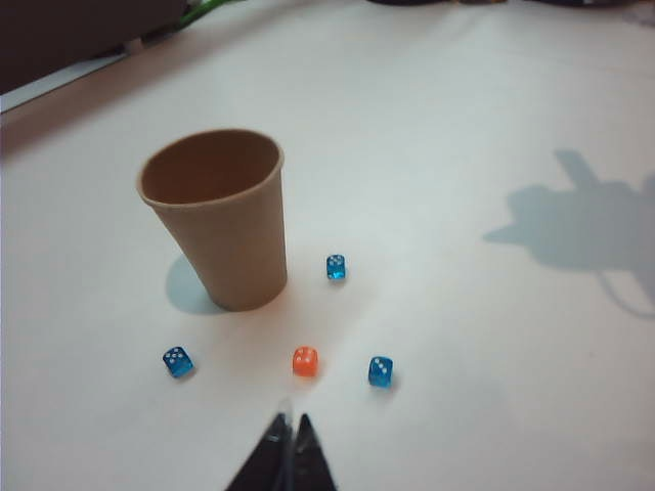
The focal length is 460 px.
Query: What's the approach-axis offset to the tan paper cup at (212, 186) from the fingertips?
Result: The forward distance from the fingertips along the approach axis to the tan paper cup at (212, 186) is 20.6 centimeters.
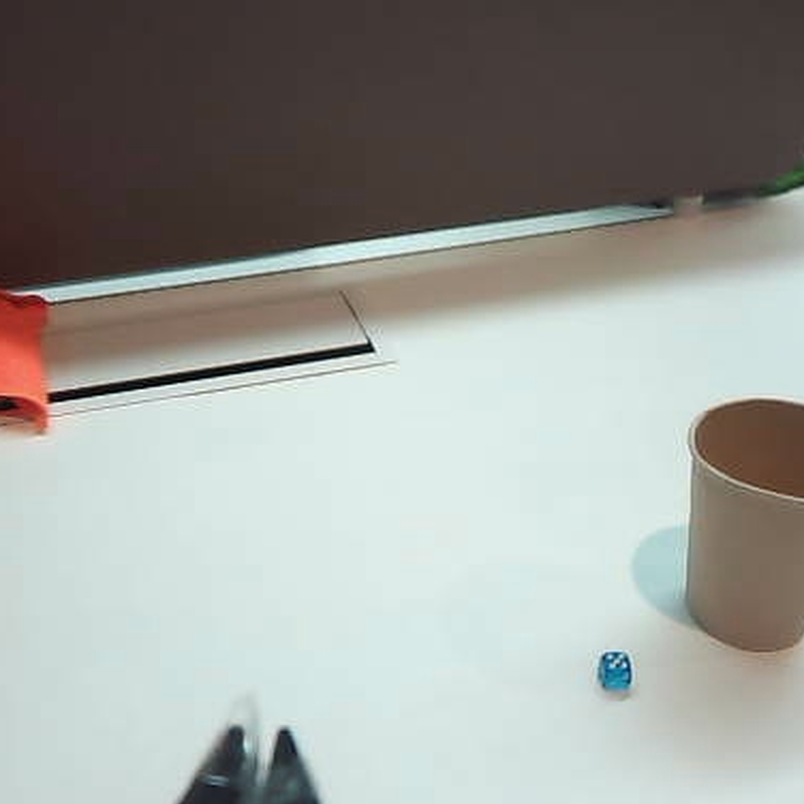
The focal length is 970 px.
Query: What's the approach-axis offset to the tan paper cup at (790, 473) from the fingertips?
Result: The forward distance from the fingertips along the approach axis to the tan paper cup at (790, 473) is 29.3 centimeters.
